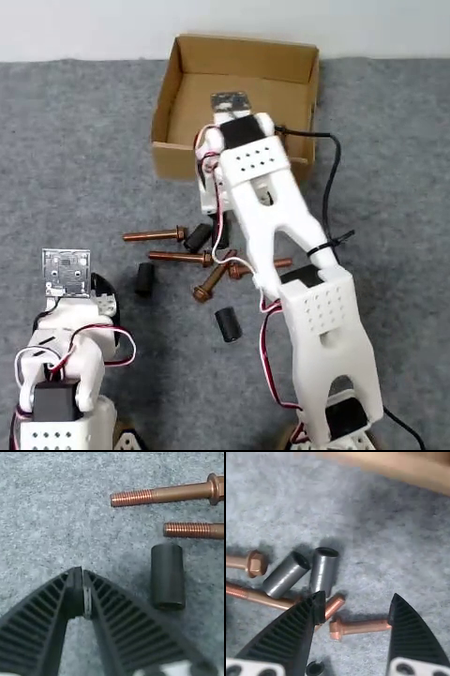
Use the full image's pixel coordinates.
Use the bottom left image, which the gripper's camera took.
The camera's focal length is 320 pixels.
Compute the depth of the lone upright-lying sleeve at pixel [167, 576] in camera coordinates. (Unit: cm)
14.1 centimetres from the camera.
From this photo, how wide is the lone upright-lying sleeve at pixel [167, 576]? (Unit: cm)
Approximately 1.5 centimetres.
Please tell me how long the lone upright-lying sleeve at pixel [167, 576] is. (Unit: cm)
Roughly 2.9 centimetres at its longest.
